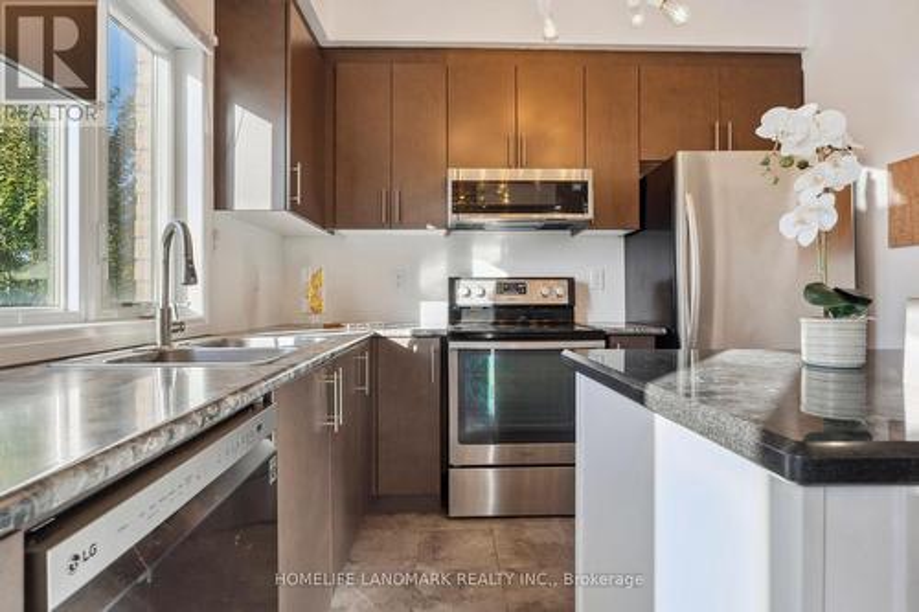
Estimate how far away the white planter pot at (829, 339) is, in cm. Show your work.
Endpoints: (800, 342), (866, 342)
Actual size ≈ 12.6 cm
Size in pixels = 866 - 800 = 66 px
Focal length ≈ 550 px
Depth = focal length × actual size / size in pixels = 550 × 12.6 / 66 = 105.0 cm
